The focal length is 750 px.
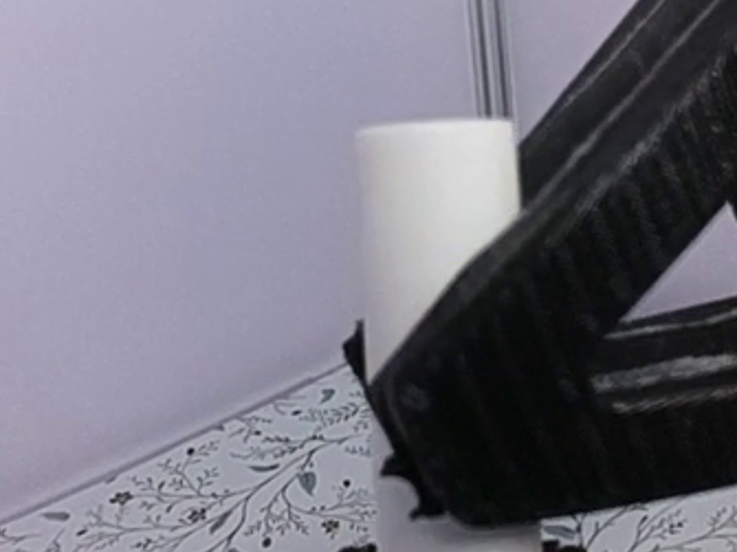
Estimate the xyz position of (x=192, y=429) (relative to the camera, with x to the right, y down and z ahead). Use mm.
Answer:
(-162, 142, 671)

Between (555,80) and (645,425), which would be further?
(555,80)

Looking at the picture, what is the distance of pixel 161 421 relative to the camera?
663mm

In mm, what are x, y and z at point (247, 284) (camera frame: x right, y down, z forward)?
(-113, 9, 699)

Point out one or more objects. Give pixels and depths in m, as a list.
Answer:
- white cap (425, 234): 0.059 m

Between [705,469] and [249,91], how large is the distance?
0.641 meters

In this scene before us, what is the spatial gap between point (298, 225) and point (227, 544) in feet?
1.052

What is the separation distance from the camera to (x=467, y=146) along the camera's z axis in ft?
0.189

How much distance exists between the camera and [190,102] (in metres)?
0.624

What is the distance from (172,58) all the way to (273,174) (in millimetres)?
148

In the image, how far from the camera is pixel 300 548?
0.503 meters

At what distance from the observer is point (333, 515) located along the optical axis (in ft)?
1.746

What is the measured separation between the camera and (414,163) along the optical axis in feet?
0.191

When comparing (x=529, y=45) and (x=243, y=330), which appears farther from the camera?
(x=529, y=45)

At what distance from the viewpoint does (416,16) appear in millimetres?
765

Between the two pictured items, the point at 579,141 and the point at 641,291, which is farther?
the point at 579,141

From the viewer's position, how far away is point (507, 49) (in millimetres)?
827

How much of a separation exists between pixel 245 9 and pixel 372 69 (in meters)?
0.159
